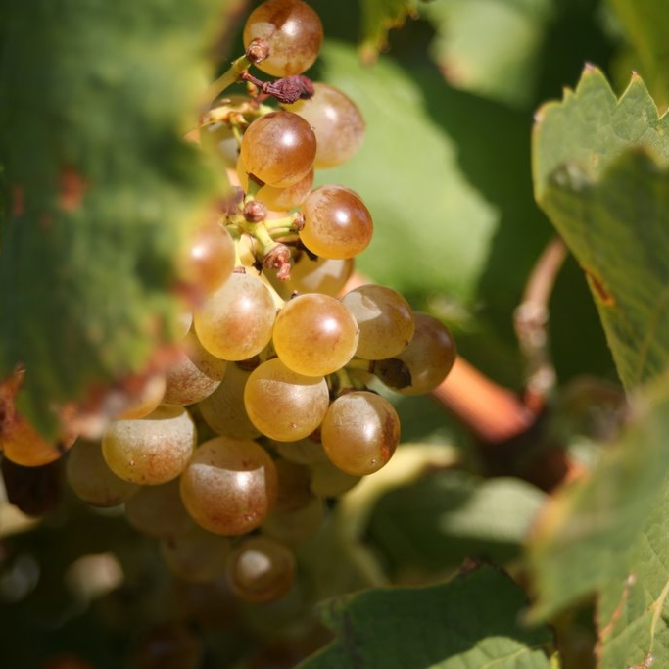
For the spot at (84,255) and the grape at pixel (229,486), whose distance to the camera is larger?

the grape at pixel (229,486)

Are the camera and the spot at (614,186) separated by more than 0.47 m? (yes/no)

no

